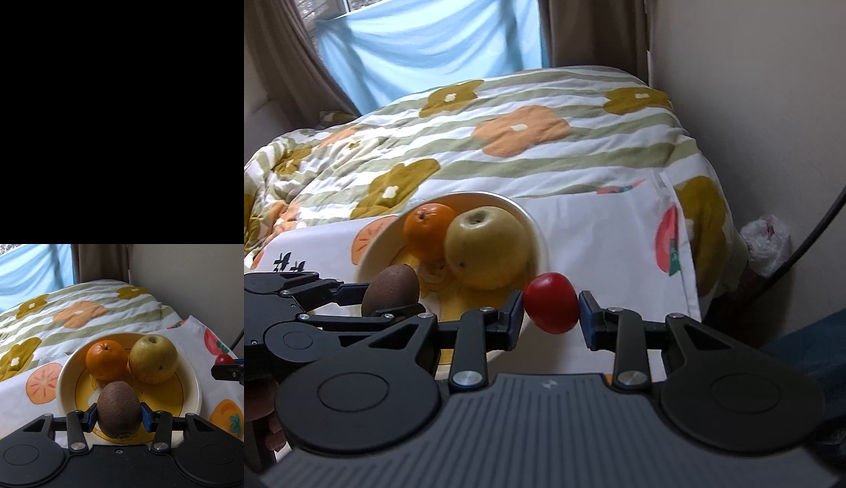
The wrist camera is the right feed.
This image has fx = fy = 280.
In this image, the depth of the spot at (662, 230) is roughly 254 millimetres.
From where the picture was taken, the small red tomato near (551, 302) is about 129 millimetres away.
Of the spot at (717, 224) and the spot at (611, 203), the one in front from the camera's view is the spot at (611, 203).
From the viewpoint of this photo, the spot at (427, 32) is 1111 millimetres away.
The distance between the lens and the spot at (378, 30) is 1026 millimetres.
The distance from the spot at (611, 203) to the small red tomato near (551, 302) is 200 millimetres.
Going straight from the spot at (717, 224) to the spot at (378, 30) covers 1751 millimetres.
